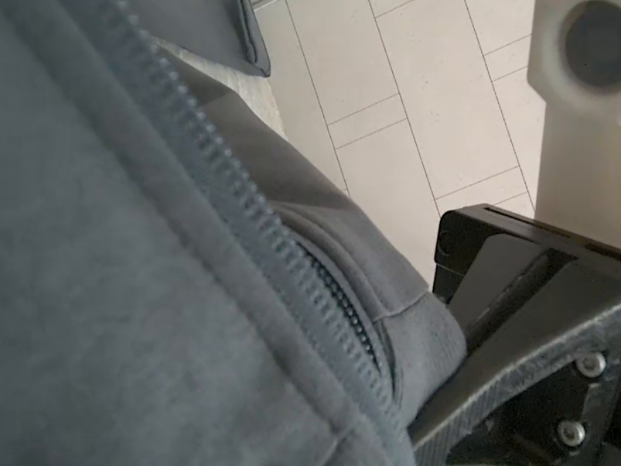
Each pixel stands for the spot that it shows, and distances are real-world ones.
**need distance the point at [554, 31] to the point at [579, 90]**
0.7 inches

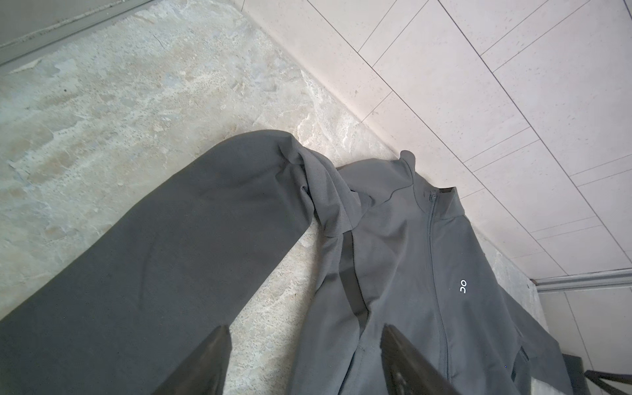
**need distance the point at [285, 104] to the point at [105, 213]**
10.6 inches

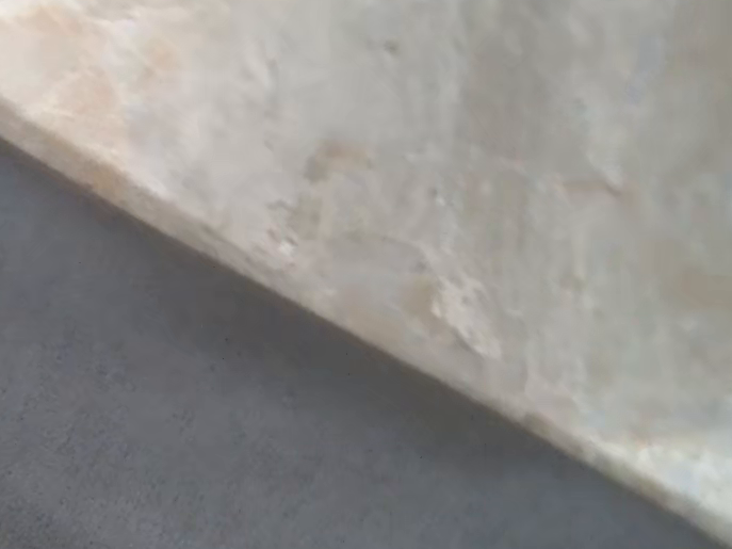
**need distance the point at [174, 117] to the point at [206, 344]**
1.6 inches

